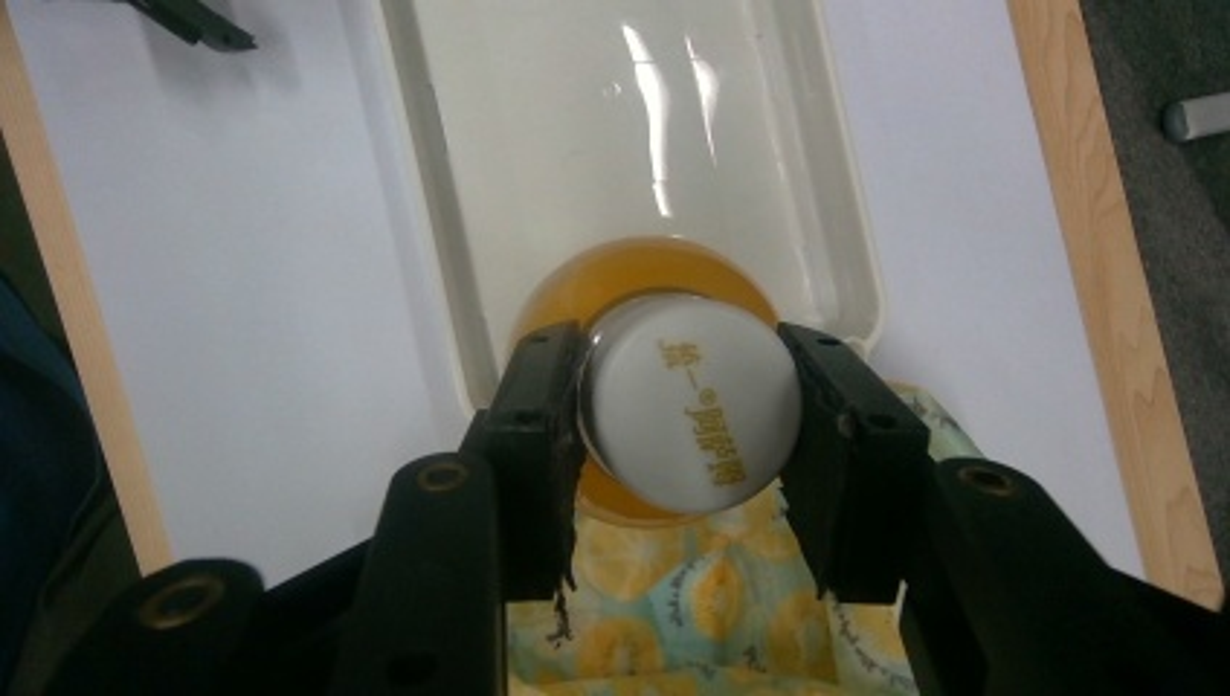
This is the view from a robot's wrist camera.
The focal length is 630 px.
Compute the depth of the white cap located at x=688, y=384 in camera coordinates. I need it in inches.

Approximately 3.6 in.

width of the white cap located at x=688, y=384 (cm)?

Close to 3.1 cm.

